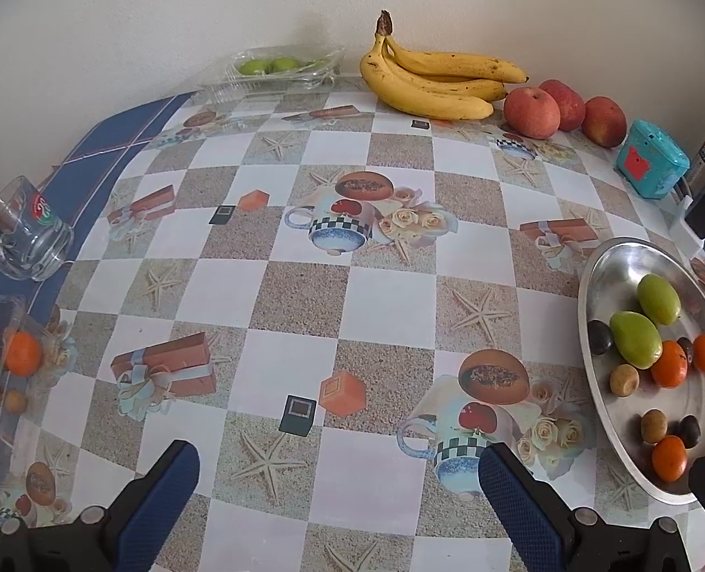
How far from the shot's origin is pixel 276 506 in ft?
0.562

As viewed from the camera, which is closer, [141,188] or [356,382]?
[356,382]

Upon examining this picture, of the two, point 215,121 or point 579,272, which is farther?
point 215,121

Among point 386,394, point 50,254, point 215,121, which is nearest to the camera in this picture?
point 386,394

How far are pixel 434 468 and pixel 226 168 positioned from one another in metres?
0.343

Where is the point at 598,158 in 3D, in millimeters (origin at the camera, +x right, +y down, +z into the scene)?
(338, -194, 357)

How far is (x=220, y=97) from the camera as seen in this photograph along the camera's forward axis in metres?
0.455

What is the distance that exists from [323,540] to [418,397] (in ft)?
0.358

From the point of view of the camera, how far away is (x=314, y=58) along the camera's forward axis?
0.426m

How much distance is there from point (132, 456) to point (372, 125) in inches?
15.92

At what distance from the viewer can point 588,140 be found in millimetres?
384

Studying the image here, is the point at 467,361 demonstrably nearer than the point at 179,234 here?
Yes

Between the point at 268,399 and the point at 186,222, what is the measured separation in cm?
20.1

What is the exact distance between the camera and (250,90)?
0.453 m

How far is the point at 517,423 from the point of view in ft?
0.632

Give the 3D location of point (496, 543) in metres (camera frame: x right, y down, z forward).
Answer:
(0.094, 0.154, 0.151)

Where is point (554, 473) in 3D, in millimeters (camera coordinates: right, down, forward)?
(139, 118, 172)

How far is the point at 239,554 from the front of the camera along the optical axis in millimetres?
152

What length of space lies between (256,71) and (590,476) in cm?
62.0

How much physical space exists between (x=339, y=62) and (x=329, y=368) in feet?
1.336

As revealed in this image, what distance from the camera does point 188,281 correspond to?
26.4 cm

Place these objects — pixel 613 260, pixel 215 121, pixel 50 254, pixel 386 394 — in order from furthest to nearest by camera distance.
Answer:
1. pixel 215 121
2. pixel 50 254
3. pixel 613 260
4. pixel 386 394

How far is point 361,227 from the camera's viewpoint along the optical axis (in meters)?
0.284
